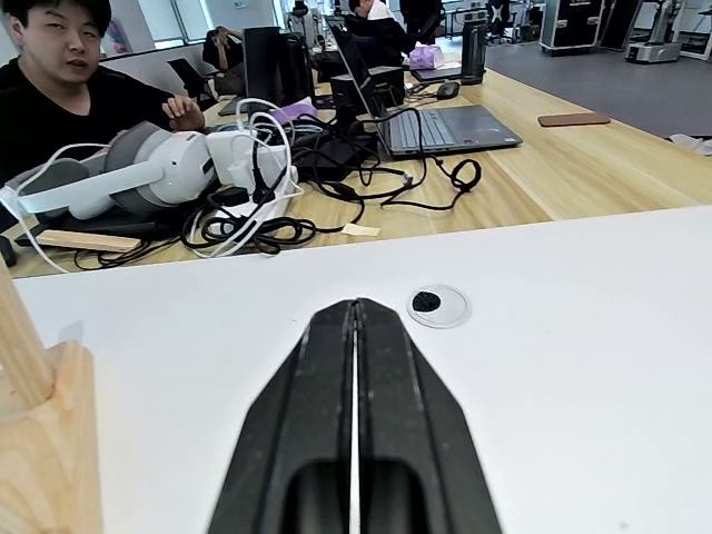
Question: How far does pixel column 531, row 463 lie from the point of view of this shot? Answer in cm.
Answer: 19.7 cm.

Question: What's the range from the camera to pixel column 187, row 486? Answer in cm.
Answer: 20.8 cm.

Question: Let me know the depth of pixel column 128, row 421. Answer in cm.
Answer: 25.3 cm.

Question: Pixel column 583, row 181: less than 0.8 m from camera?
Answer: Yes.

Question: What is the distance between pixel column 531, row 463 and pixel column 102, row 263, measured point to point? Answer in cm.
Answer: 54.5 cm.

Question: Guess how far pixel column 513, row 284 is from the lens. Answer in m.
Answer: 0.321 m.

